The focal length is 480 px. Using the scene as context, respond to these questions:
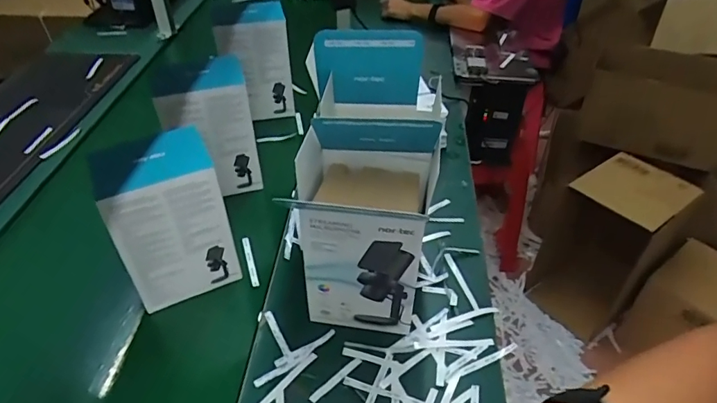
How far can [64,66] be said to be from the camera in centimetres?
129.3

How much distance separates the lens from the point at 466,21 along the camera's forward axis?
134.8cm

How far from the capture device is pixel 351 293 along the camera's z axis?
0.653 meters

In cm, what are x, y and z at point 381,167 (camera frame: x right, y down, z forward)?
(3.1, -4.6, 65.5)

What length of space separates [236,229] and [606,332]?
1197 millimetres

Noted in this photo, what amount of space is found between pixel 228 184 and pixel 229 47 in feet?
0.978

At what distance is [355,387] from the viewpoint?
64.2 centimetres

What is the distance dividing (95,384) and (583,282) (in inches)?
56.19

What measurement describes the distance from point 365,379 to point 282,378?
112mm

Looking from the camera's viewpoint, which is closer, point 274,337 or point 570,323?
point 274,337

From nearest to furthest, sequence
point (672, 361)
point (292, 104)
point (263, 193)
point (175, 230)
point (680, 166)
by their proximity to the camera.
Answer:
point (672, 361) < point (175, 230) < point (263, 193) < point (292, 104) < point (680, 166)

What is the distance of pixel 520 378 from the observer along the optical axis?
1393 millimetres

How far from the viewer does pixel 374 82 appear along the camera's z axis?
2.259 feet

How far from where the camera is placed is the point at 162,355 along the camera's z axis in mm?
740

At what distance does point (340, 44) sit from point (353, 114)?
0.128 metres

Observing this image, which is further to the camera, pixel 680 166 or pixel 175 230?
pixel 680 166

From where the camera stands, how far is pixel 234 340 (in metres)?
0.777

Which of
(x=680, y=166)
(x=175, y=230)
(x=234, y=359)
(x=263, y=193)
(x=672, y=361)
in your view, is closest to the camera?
(x=672, y=361)

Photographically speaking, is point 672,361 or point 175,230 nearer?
point 672,361

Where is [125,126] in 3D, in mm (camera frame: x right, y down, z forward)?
(-376, -121, 781)

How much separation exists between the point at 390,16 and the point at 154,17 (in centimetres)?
71.9

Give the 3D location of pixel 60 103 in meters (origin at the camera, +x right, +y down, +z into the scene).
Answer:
(-0.719, -0.237, 1.169)

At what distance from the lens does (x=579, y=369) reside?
1.420 metres
